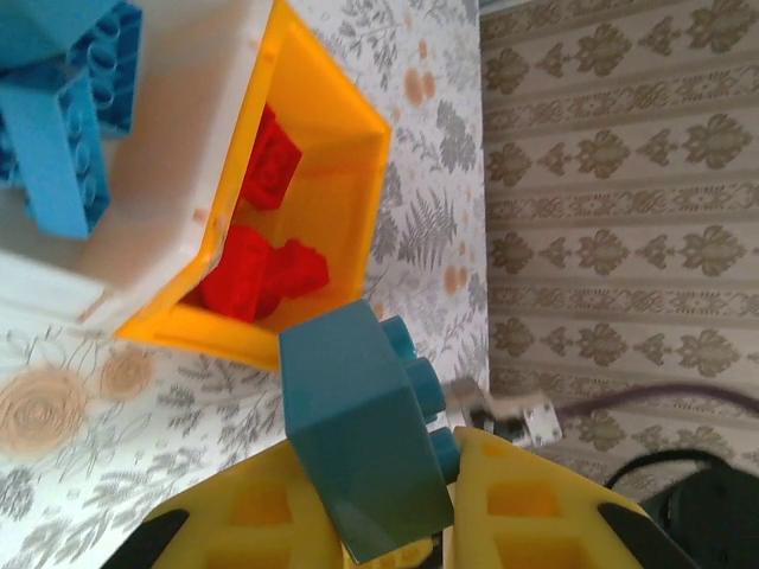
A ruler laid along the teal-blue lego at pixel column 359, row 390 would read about 4.1 cm.
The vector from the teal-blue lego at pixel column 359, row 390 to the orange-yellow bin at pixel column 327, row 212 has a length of 25.9 cm.
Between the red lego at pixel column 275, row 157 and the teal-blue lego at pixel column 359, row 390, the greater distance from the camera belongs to the red lego.
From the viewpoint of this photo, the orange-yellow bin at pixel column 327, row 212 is 31.5 cm away.
